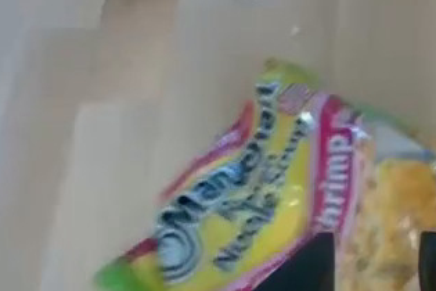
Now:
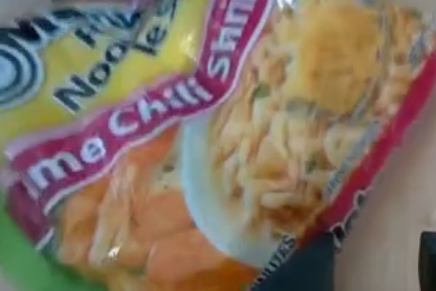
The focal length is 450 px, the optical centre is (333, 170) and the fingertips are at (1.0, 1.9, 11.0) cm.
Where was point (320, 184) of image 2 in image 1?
out of view
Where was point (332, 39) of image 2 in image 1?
[404, 200]
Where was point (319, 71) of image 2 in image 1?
[396, 233]
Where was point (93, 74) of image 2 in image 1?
[235, 243]
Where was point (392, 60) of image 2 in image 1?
out of view
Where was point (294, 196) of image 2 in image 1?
out of view
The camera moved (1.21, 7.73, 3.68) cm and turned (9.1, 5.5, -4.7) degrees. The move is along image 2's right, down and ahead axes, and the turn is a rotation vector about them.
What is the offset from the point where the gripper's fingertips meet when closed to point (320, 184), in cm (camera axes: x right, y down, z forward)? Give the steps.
Same point in image 1: out of view, so can't triangulate
Depth ≈ 11.9 cm
Right of the camera = (x − centre x) × depth / focal length = (320 − 333) × 11.9 / 450 = -0.3 cm
Down from the camera = (y − centre y) × depth / focal length = (184 − 170) × 11.9 / 450 = 0.4 cm
Offset = (right, down, depth) − fingertips = (-0.3, 0.4, 11.9) − (1.0, 1.9, 11.0) = (-1.3, -1.5, 0.9) cm
Is that point where the fingertips would close? maybe
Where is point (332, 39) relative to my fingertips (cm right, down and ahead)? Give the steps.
Same point in image 1: (404, 200)
Lens distortion: small
Without the rotation = (404, 200) rotated by (-9.1, -5.5, 4.7) degrees = (356, 277)
Parallax in y = 277 − 39 = 238 px
Pixels from centre = 277 − 170 = 107 px
Depth = (focal length × move down − pixels from centre × move ahead) / parallax = (450 × 7.73 − 107 × 3.68) / 238 = (3478.5 − 393.76) / 238 = 3084.74 / 238 = 13.0 cm
Right of the camera = (x − centre x) × depth / focal length = (332 − 333) × 13.0 / 450 = 0.0 cm
Down from the camera = (y − centre y) × depth / focal length = (39 − 170) × 13.0 / 450 = -3.8 cm
Offset = (right, down, depth) − fingertips = (0.0, -3.8, 13.0) − (1.0, 1.9, 11.0) = (-1.0, -5.7, 2.0) cm
Is that point where the fingertips would close? no
